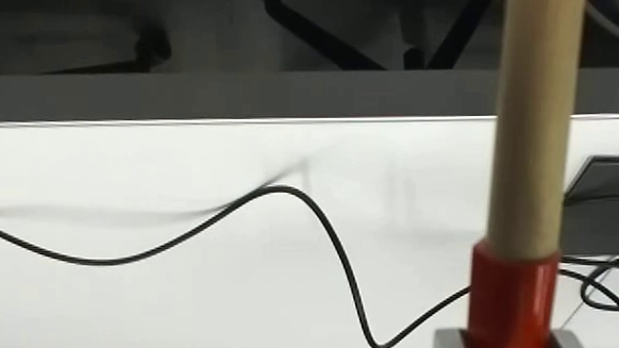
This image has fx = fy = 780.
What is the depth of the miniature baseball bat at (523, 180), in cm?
15.2
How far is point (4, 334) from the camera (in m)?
1.000
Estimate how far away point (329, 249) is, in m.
0.777
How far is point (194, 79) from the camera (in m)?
0.563
